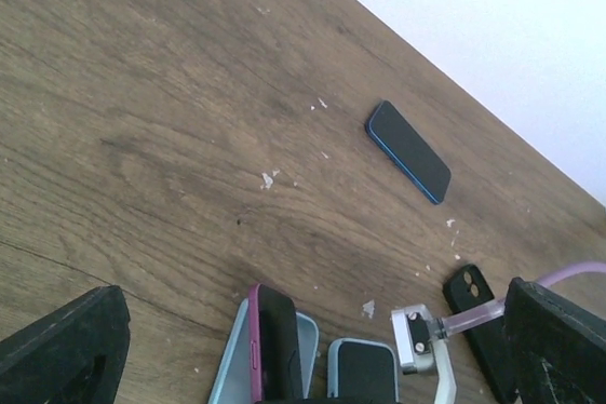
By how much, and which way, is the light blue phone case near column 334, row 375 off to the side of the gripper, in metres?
Should be 0.017 m to the right.
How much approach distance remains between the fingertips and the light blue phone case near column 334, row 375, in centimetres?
Something like 17.3 cm.
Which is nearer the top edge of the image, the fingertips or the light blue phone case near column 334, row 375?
The fingertips are closer to the top edge than the light blue phone case near column 334, row 375.
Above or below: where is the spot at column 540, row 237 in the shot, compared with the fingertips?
In the shot, the spot at column 540, row 237 is above the fingertips.
